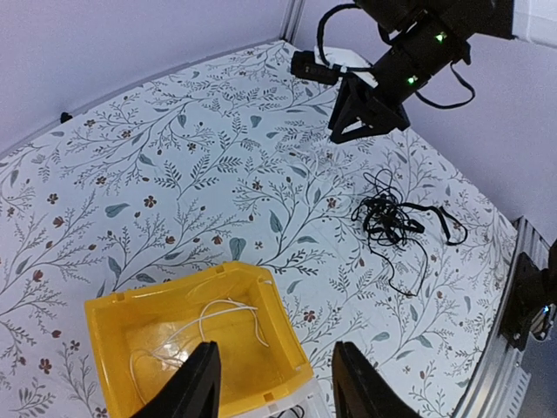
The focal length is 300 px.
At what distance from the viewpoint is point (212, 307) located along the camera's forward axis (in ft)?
0.965

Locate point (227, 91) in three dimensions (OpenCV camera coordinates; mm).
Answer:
(-86, -201, 498)

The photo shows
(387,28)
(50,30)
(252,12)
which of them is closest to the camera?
(387,28)

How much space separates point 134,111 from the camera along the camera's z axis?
429 millimetres

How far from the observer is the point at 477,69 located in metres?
0.442

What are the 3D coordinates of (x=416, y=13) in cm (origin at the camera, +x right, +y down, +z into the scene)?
(14.5, -19.7, 23.8)

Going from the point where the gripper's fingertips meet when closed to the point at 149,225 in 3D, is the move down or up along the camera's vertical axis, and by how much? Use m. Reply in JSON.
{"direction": "up", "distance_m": 0.028}

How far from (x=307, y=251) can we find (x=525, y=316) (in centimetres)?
40.4

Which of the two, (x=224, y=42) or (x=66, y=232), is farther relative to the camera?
(x=224, y=42)

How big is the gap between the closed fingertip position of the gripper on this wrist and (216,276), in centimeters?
16.1

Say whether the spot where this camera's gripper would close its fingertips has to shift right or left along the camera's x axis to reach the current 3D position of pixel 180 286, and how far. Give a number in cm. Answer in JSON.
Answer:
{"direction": "left", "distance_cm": 8.0}

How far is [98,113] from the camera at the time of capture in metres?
0.414

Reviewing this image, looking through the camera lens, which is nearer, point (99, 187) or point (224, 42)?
point (99, 187)

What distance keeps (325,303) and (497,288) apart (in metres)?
0.322

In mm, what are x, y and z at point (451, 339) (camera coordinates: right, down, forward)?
(239, 183, 328)

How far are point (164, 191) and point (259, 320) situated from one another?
0.200m

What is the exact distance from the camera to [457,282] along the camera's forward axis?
0.380 metres

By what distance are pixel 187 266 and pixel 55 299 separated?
0.164 meters

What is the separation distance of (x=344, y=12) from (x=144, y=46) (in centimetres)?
43.9

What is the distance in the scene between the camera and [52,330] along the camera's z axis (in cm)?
23.9

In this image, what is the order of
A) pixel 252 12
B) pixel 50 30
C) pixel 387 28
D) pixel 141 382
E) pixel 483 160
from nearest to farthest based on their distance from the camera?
pixel 141 382 < pixel 387 28 < pixel 50 30 < pixel 483 160 < pixel 252 12

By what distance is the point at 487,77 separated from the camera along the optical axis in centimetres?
43.6

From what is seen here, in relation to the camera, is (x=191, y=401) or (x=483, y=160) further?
(x=483, y=160)

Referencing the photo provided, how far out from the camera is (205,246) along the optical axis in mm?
336

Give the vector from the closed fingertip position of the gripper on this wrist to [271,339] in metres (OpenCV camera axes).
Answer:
(-0.005, 0.079, 0.176)

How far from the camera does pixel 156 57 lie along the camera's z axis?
489 mm

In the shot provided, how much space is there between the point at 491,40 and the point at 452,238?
376 mm
